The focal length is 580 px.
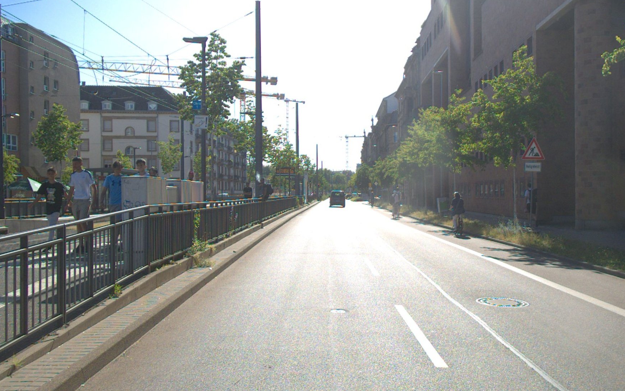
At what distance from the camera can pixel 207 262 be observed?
11.2m

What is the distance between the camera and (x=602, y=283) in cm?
1050

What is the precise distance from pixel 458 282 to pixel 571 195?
58.9 ft

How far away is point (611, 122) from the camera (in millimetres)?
25885

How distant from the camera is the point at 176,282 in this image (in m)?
9.27

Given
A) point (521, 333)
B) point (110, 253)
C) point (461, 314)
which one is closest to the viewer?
point (521, 333)

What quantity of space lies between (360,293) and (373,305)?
0.78m

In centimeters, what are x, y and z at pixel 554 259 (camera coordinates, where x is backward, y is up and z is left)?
(-1476, -158, -624)

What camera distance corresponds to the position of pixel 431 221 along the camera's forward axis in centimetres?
3306

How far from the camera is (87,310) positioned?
6459 millimetres

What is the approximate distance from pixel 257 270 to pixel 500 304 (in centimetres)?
498

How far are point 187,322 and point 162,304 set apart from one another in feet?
2.09

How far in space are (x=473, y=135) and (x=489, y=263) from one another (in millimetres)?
18571

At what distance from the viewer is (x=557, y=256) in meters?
14.9

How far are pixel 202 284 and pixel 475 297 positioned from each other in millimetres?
4343

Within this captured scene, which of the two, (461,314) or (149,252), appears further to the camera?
(149,252)

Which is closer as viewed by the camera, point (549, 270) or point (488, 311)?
point (488, 311)

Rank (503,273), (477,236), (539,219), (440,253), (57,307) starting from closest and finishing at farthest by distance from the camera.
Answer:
(57,307) → (503,273) → (440,253) → (477,236) → (539,219)

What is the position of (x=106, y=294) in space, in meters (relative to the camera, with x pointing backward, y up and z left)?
(-6.81, -1.09, 2.39)

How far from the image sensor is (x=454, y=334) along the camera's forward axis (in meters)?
6.54

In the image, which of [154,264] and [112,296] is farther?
[154,264]

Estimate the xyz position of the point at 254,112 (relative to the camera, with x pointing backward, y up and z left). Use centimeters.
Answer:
(-2969, 404, 294)

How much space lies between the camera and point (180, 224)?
10.4 m
